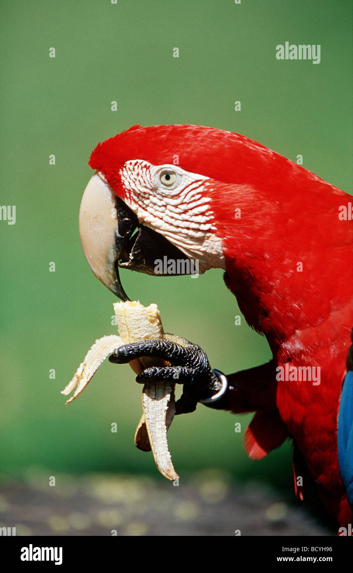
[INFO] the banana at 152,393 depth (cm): 46.8
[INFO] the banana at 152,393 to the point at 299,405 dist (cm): 9.9
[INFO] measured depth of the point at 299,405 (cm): 44.7
